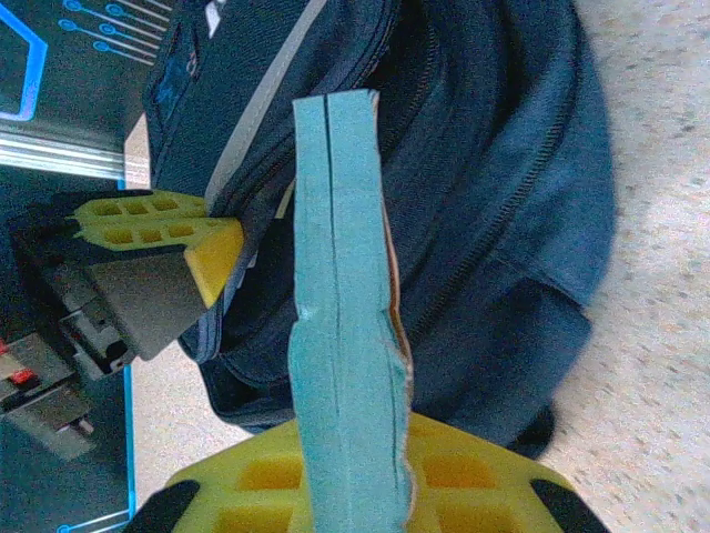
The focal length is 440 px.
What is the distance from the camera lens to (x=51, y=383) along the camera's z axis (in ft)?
0.451

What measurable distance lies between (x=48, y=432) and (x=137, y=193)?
0.102 m

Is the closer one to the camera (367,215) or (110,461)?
(367,215)

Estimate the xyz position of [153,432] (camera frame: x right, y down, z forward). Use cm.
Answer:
(-29.9, 23.7, 63.4)

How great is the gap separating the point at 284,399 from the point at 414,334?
93mm

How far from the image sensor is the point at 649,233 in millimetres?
167

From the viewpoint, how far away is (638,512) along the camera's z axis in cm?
16.8

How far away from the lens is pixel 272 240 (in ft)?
0.712

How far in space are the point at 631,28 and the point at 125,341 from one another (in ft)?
0.793

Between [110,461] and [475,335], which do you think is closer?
[475,335]

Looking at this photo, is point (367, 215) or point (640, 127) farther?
point (640, 127)

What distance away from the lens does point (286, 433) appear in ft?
0.258

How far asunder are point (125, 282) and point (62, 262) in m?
0.022

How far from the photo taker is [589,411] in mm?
183

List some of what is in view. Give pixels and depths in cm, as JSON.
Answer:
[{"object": "flat teal book", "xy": [338, 278], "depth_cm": 5.4}]

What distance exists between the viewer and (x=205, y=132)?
0.252 m

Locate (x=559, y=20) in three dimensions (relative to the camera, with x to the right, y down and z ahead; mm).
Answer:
(68, -84, 145)

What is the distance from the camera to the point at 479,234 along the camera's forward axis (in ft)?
0.502
